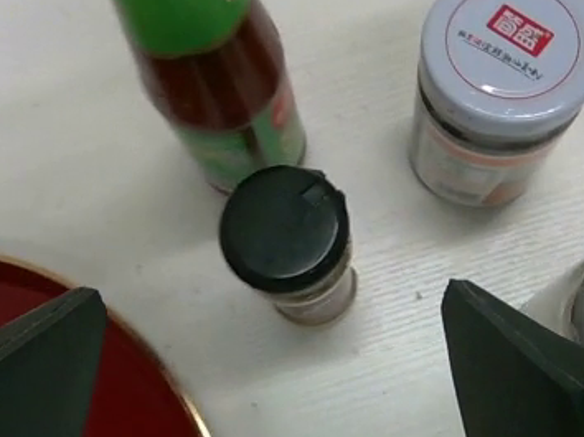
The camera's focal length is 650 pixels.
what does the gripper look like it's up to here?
reaching for a seasoning bottle
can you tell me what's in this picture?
a gripper's two dark fingers are open over a pale tabletop with a few bottles and jars on it, plus part of a dark red round item at the lower left.
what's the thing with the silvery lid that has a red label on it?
it's a glass jar, probably holding some kind of food or sauce.
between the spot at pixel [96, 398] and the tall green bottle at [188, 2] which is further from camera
Probably the spot at pixel [96, 398].
